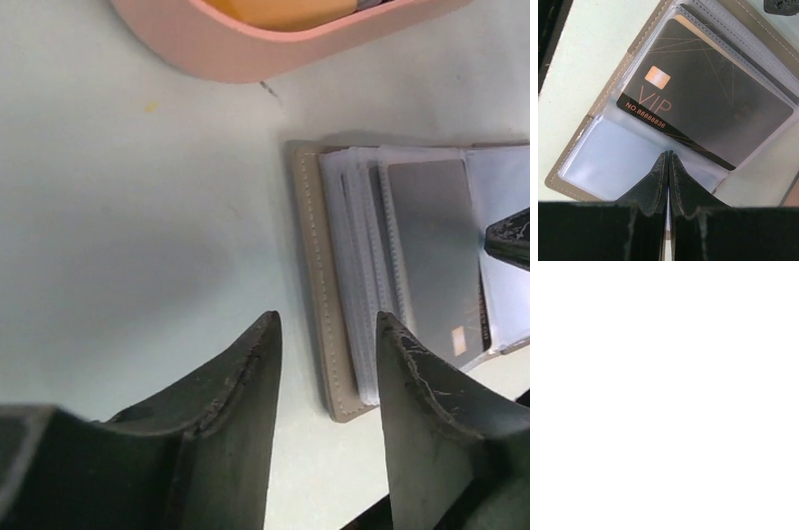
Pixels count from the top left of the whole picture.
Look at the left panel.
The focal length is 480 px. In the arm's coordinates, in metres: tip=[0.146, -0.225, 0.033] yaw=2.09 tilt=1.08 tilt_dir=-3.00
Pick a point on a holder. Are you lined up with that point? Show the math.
Holder: at (316, 275)
Going straight down, the gripper lands at: (285, 321)
Offset right in the image: about 0.011 m
Offset up in the image: about 0.017 m
Image right, in the arm's axes = (cos(yaw), sin(yaw)) = (cos(2.09), sin(2.09)) = (-0.496, 0.868)
Image up, in the arm's axes = (-sin(yaw), cos(yaw)) = (-0.868, -0.496)
Move = offset right * image right + offset up * image up = 0.011 * (-0.496, 0.868) + 0.017 * (-0.868, -0.496) = (-0.020, 0.001) m
Target = tip + move = (0.146, -0.225) + (-0.020, 0.001) = (0.126, -0.224) m
Length of the move = sqrt((-0.020)^2 + 0.001^2) = 0.02002 m
Lined up (within 0.02 m)? 0.02002 >= 0.02, so no
